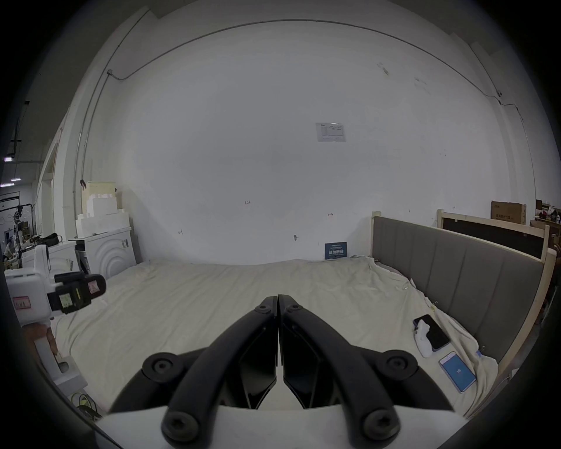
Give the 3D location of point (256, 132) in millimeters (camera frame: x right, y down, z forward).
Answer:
(-182, -704, 1138)

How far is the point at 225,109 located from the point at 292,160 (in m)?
0.731

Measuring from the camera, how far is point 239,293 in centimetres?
78.0

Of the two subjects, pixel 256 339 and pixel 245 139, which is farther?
pixel 245 139

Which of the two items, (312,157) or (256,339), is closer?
(256,339)

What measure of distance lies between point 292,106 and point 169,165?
116.2cm

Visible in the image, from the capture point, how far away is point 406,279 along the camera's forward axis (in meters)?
0.621

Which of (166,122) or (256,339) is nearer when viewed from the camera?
(256,339)

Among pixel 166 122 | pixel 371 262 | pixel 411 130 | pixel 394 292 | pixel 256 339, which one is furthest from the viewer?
pixel 166 122

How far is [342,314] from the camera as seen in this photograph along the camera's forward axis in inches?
21.58

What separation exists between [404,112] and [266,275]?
1819 millimetres

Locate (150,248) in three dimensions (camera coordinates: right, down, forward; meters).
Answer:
(-1.308, 0.234, 1.322)

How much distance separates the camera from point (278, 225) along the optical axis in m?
1.224

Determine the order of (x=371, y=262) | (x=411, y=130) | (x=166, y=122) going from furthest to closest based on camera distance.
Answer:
(x=166, y=122) > (x=411, y=130) > (x=371, y=262)

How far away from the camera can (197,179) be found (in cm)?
121.1

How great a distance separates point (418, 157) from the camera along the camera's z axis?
1.063m

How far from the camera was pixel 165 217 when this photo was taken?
1270 mm

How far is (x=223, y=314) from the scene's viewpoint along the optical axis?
597mm

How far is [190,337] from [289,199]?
102.6 cm

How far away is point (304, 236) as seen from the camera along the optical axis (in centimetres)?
122.3

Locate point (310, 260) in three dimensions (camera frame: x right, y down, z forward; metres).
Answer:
(0.226, 0.273, 1.242)

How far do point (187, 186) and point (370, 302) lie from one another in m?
1.473

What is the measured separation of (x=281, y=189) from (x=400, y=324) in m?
1.072
